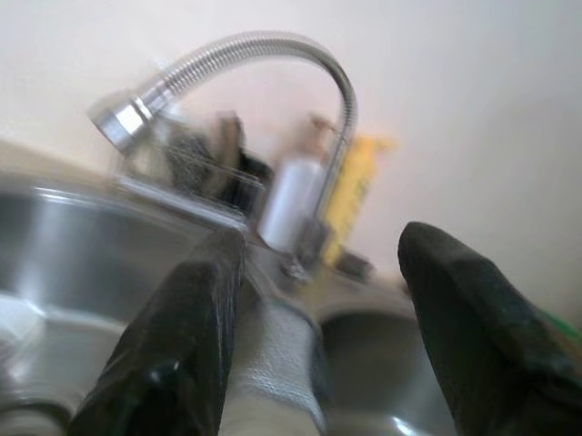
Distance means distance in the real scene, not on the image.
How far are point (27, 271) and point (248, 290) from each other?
0.879 ft

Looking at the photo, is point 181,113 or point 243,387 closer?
point 243,387

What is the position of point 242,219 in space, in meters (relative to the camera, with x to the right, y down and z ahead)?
(-0.069, 0.009, 0.511)

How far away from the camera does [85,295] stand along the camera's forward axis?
47.0 cm

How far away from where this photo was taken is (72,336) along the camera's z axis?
1.473 ft

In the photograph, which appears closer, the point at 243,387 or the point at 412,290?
the point at 412,290

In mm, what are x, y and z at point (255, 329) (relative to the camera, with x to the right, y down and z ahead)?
(-34, 106, 335)

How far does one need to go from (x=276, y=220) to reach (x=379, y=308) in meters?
0.18

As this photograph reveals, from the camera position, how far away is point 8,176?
17.40 inches

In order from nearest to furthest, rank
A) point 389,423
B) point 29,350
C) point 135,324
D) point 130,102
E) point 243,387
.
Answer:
point 135,324
point 243,387
point 130,102
point 29,350
point 389,423

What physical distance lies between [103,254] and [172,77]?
0.887 ft

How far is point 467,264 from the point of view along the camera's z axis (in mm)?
73

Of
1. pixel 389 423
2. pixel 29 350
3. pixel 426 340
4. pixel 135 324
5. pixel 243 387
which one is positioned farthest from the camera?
pixel 389 423

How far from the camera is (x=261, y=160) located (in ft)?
1.82

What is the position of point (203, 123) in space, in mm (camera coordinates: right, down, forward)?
(-133, -134, 552)

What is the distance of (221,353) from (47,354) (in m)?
0.46

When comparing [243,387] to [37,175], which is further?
[37,175]

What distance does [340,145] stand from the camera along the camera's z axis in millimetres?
432

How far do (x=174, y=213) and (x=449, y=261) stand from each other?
472mm

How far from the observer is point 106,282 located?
1.562 ft

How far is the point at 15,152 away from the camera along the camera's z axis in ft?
1.77

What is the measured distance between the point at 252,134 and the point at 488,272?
508 millimetres

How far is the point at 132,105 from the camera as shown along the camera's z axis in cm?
30.2
